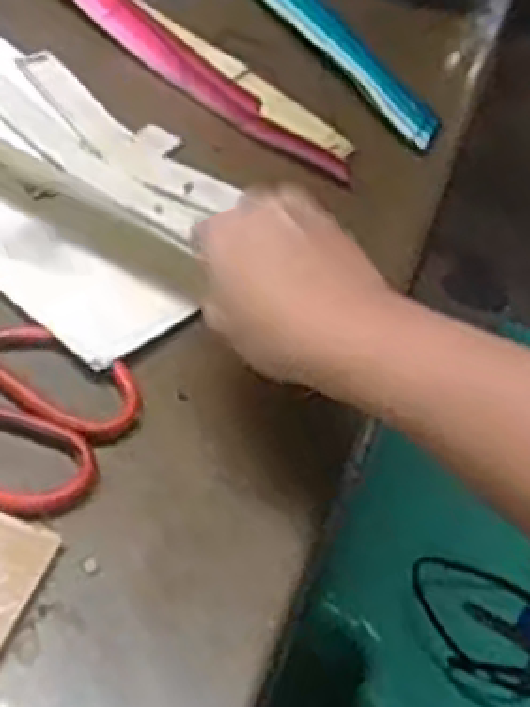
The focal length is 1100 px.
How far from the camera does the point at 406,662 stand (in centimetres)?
78.9

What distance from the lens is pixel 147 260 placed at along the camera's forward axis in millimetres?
584

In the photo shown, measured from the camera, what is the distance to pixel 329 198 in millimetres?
662

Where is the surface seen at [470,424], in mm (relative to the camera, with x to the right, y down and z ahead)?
(73, 24, 414)

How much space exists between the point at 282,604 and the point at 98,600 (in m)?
0.07

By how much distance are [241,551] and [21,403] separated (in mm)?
125

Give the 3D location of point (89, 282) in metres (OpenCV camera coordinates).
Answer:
(-0.092, -0.037, 0.570)

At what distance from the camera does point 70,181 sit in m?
0.62

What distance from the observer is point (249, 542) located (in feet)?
1.61

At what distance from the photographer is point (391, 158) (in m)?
0.67

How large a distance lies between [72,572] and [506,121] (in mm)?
1326

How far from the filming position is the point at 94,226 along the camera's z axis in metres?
0.60

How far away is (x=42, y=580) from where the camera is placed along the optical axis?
46.6 centimetres

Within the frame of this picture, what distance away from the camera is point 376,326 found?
0.43m

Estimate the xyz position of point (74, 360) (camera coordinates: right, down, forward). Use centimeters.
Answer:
(-9.4, 0.3, 53.7)

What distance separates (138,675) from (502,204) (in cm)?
136.1

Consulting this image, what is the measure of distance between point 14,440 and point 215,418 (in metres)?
0.10

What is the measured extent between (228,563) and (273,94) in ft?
1.07
